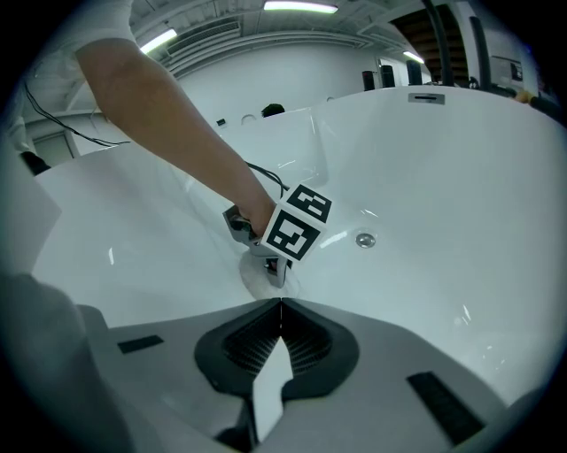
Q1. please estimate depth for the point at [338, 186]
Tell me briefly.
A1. The camera is 64.4cm from the point at [338, 186].

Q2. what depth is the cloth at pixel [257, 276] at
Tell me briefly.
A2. The cloth at pixel [257, 276] sits about 25.3cm away.

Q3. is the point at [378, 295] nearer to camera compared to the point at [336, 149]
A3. yes

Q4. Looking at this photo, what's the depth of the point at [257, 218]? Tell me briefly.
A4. Approximately 19.7cm.

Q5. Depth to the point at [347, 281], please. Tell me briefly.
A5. 33.9cm from the camera.

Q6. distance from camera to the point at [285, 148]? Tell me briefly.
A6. Estimated at 72.3cm.

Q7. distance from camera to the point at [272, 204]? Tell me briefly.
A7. Its depth is about 20.2cm.

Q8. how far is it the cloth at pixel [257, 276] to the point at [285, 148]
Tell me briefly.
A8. The distance is about 75.6cm.

